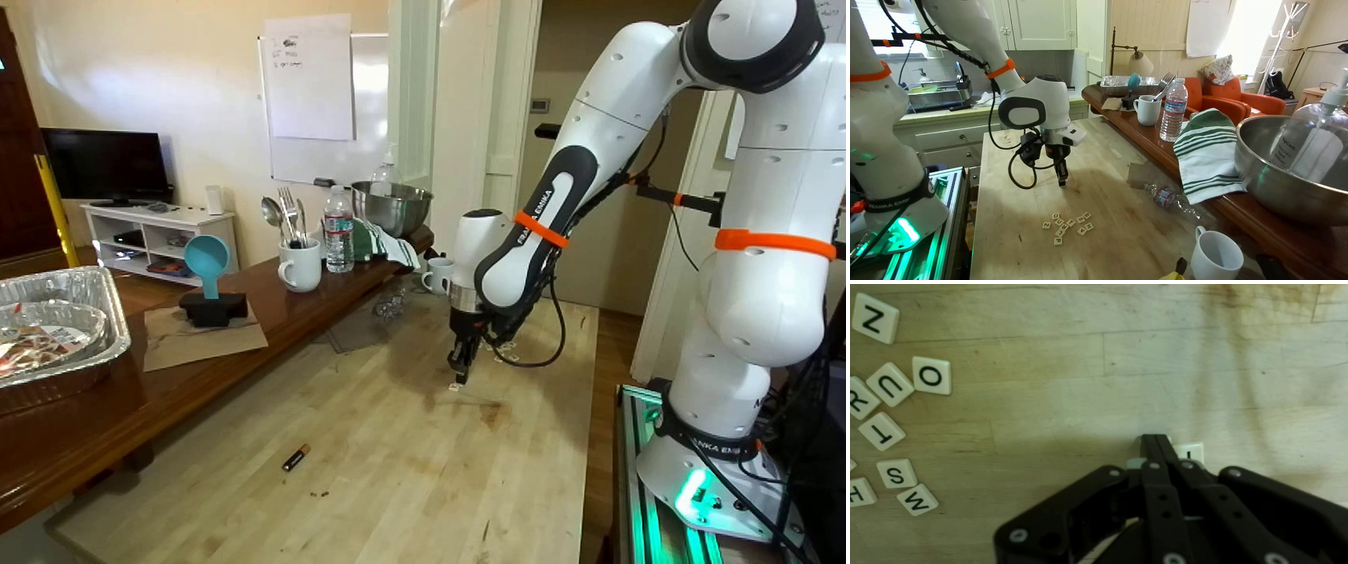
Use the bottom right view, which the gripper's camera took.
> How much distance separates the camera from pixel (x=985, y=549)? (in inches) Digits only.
3.1
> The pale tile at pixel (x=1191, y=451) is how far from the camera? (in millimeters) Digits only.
177
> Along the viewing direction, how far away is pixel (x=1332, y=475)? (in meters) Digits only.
0.185
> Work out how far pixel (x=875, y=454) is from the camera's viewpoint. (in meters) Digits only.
0.177
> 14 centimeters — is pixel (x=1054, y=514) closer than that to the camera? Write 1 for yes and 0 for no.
1
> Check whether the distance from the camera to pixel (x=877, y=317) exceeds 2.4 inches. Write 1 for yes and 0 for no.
1
